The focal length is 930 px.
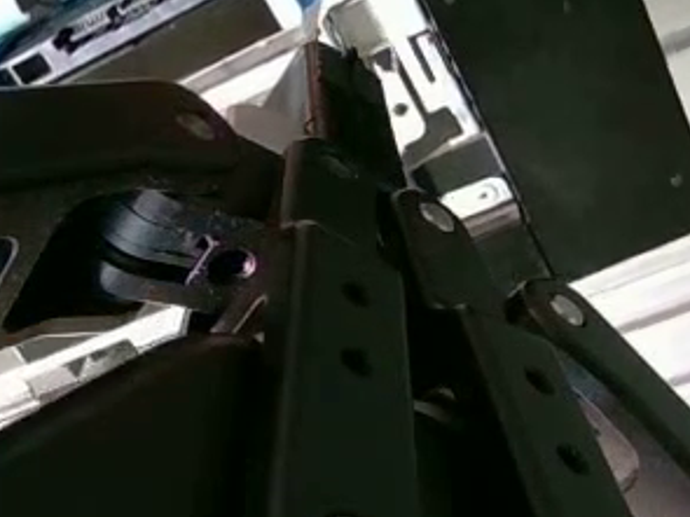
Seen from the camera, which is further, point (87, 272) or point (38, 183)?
point (87, 272)

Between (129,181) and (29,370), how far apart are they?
13.9 cm

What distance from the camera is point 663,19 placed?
35.3 centimetres

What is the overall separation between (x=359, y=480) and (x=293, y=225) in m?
0.037

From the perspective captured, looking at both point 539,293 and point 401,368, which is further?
point 539,293

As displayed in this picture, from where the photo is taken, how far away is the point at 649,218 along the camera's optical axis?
0.636ft

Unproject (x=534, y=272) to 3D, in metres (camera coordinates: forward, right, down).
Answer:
(0.200, 0.039, 0.003)

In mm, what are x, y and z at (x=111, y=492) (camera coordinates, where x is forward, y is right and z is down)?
(70, -18, 17)

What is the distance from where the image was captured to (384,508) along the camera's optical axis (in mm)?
75

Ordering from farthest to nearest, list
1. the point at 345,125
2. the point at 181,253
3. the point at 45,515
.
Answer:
the point at 345,125 → the point at 181,253 → the point at 45,515

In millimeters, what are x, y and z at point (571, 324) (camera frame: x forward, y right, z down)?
(125, 29, 8)

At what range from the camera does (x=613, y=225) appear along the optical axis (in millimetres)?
195

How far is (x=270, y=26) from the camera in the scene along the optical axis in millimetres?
192

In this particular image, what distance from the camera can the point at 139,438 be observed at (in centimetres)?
7.5

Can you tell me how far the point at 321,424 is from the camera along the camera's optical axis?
0.259 ft

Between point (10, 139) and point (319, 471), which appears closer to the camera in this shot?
point (319, 471)

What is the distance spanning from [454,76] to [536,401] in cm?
9.7

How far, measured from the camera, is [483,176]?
0.195 meters

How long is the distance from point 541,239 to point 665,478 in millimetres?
88

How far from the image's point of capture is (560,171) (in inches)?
7.40

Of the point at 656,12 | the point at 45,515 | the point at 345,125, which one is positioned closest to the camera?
the point at 45,515

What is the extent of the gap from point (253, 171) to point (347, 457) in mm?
56

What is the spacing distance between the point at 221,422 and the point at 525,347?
1.49 inches
